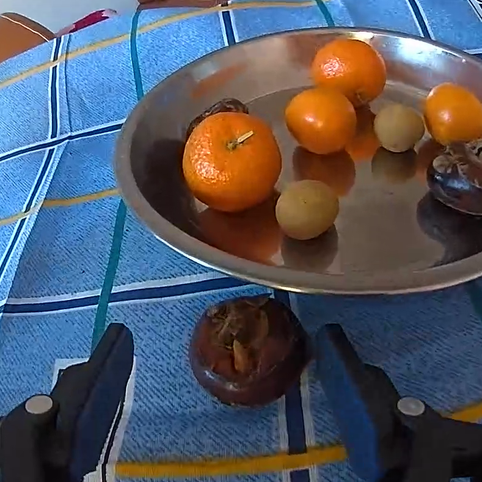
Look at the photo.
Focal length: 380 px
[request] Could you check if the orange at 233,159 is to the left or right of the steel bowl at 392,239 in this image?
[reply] Left
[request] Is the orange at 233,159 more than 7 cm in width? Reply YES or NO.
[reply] NO
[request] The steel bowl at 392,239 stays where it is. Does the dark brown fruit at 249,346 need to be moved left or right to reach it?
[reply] Right
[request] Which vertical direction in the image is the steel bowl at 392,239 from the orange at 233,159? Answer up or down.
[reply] Down
